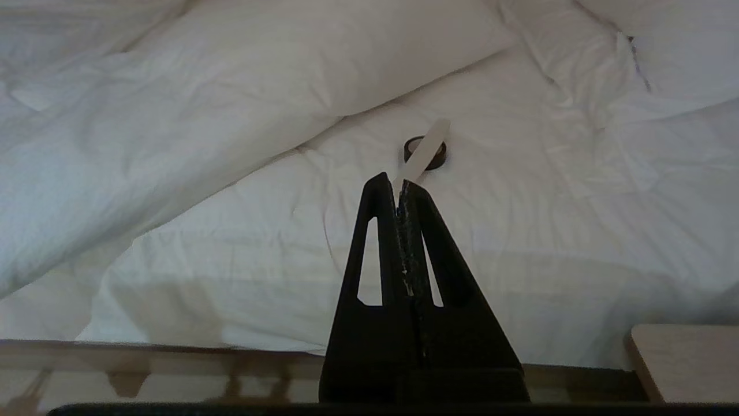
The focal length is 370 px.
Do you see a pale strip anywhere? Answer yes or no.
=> Yes
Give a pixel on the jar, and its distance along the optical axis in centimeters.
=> I don't see any jar in this image.
